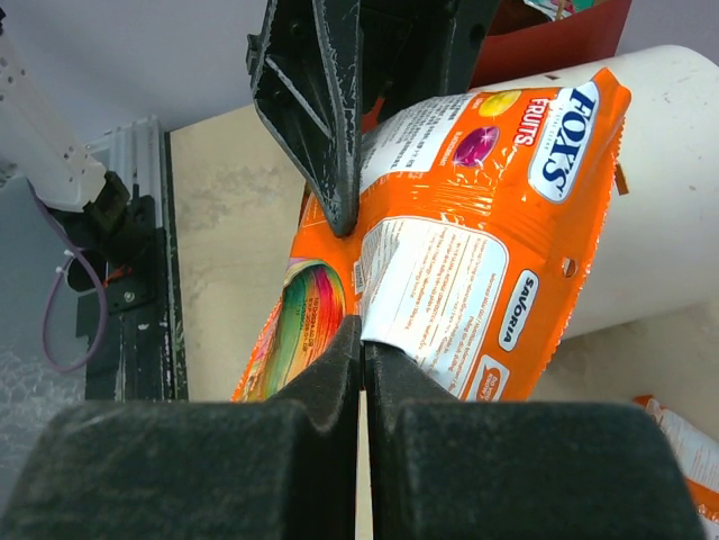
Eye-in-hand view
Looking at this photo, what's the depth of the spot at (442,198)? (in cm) Roughly 13.3 cm
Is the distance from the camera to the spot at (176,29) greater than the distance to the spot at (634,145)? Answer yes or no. Yes
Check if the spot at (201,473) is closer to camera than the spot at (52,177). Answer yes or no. Yes
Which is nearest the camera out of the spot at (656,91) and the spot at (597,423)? The spot at (597,423)
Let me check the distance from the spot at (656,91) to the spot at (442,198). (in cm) Roughly 28.8 cm
